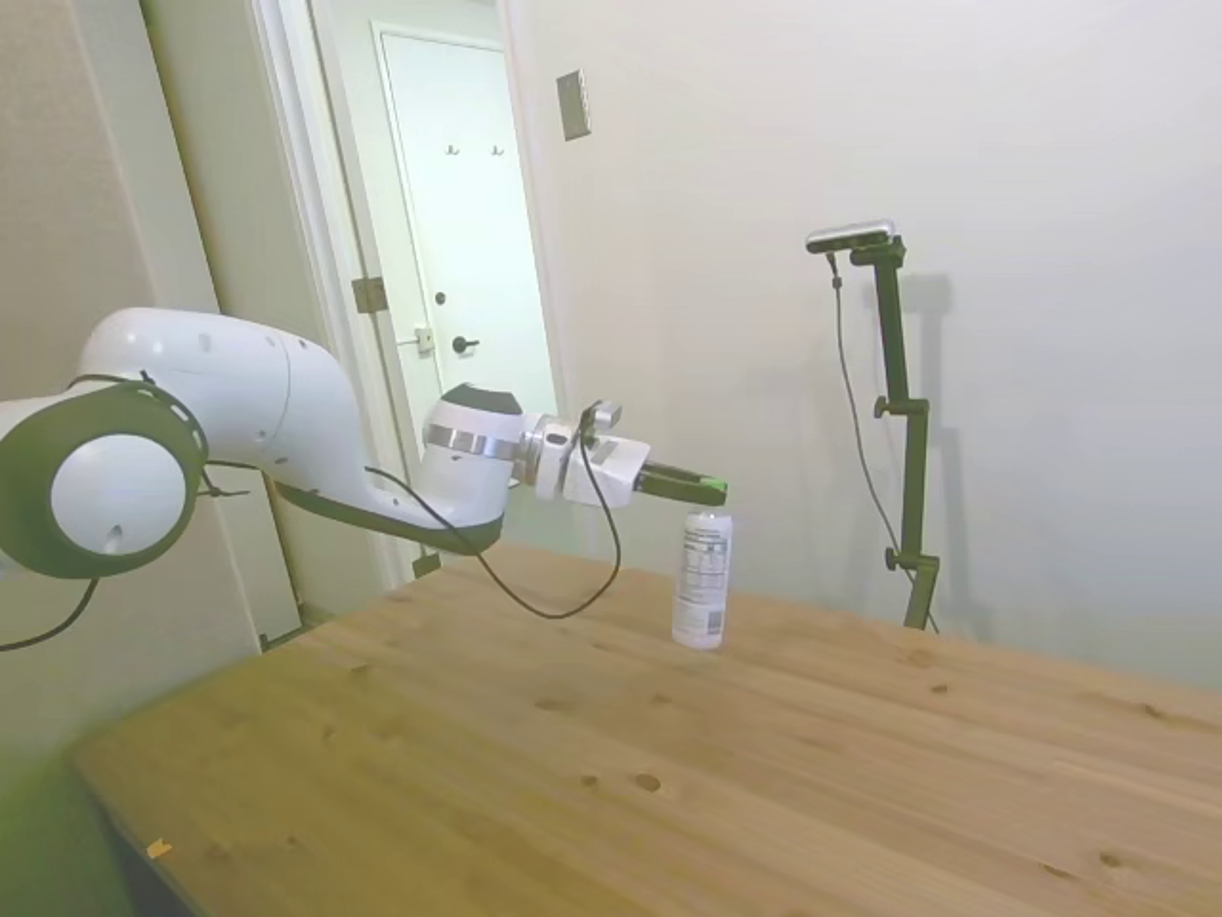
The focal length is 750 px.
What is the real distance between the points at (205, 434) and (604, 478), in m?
0.38
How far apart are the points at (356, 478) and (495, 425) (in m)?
0.16
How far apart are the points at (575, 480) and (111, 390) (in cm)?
43.3
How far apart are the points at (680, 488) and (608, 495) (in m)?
0.10
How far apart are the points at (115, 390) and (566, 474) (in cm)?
43.0
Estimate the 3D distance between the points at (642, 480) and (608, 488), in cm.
7.0
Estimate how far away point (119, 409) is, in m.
0.45
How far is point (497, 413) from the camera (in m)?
0.77
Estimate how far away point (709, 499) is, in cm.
85.2
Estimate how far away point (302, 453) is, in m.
0.61
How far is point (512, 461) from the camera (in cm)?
80.0
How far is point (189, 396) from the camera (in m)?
0.53
